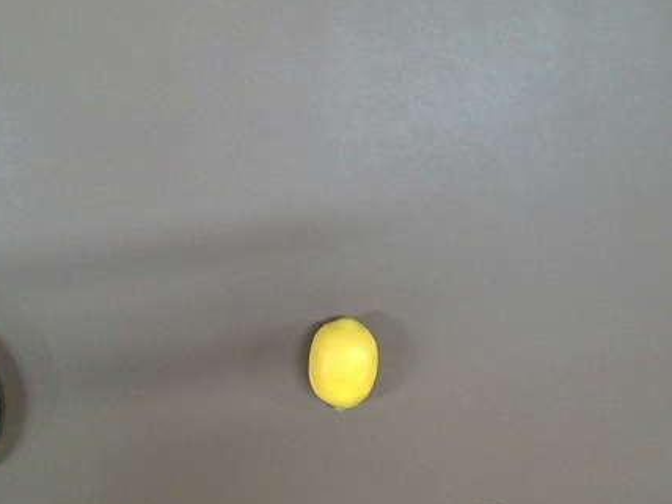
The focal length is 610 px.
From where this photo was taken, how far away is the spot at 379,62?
Somewhere near 545 millimeters.
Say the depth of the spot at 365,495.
The spot at 365,495 sits about 611 millimeters away.
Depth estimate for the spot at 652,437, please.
Estimated at 593 millimeters.
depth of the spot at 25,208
Its depth is about 572 millimeters.
